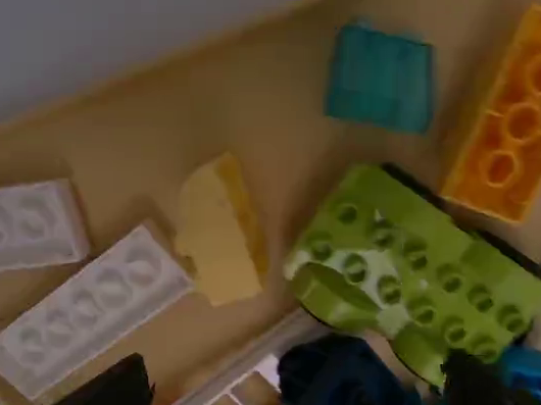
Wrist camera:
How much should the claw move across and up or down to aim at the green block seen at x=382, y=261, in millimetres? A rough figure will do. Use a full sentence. Before approaching the green block seen at x=382, y=261, the arm must first move 30 mm to the right and 0 mm up.
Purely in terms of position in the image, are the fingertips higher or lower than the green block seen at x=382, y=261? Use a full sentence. The fingertips are lower in the image.
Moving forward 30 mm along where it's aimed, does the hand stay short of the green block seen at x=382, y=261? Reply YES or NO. YES
